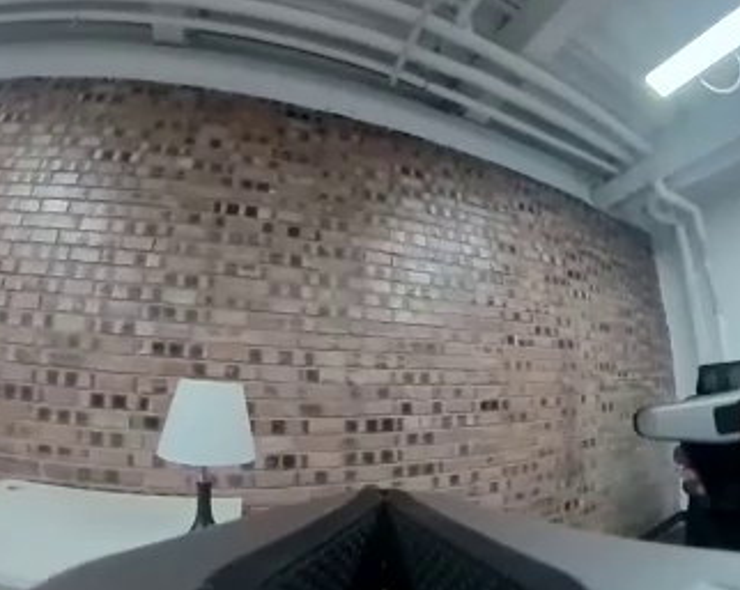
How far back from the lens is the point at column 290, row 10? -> Its depth is about 3.9 feet.
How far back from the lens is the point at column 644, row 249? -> Its depth is about 8.0 feet.
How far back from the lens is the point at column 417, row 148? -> Its depth is about 5.6 feet.
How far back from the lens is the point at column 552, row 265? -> Its depth is about 6.1 feet.
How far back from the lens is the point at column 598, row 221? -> Its depth is about 7.3 feet.
